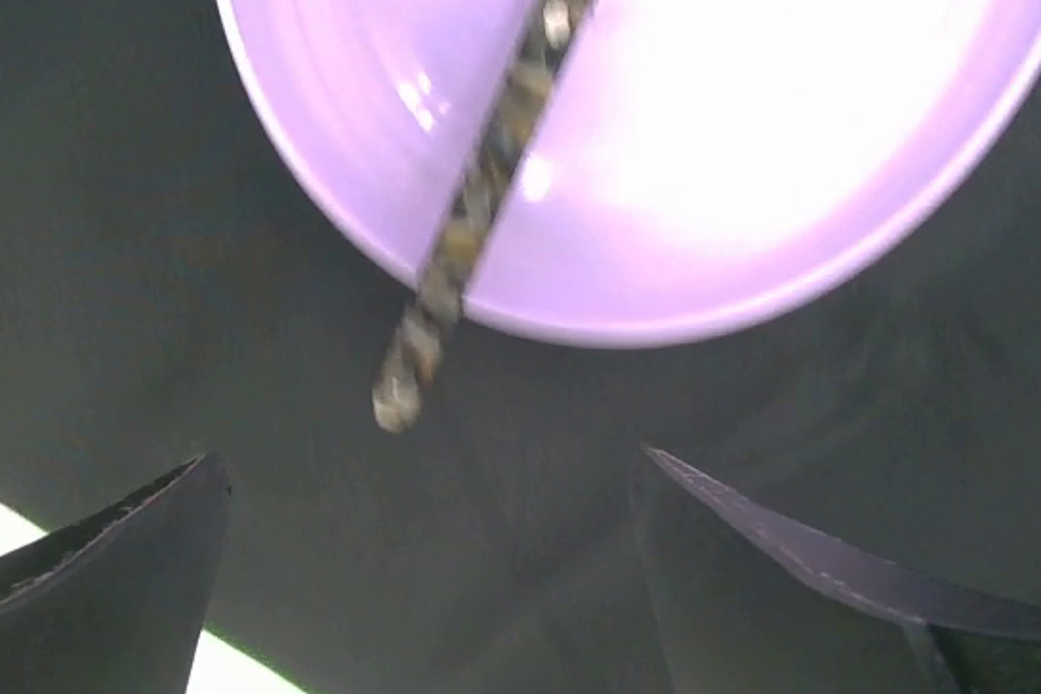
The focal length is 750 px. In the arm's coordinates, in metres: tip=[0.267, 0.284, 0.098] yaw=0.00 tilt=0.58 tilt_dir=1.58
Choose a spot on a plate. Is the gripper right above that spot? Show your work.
Plate: at (355, 107)
Spot straight below the gripper: (429, 406)
Gap right in the image ≈ -0.019 m
Gap up in the image ≈ 0.072 m
Image right, in the arm's axes = (cos(yaw), sin(yaw)) = (cos(0.00), sin(0.00)) = (1.000, 0.000)
Image up, in the arm's axes = (-sin(yaw), cos(yaw)) = (0.000, 1.000)
Move = gap right × image right + gap up × image up = -0.019 × (1.000, 0.000) + 0.072 × (0.000, 1.000) = (-0.019, 0.072) m
New position = tip + move = (0.267, 0.284) + (-0.019, 0.072) = (0.248, 0.356) m
Distance to move = √((-0.019)² + 0.072²) = 0.074 m
Lined up (within 0.02 m)? 0.074 ≥ 0.02, so no
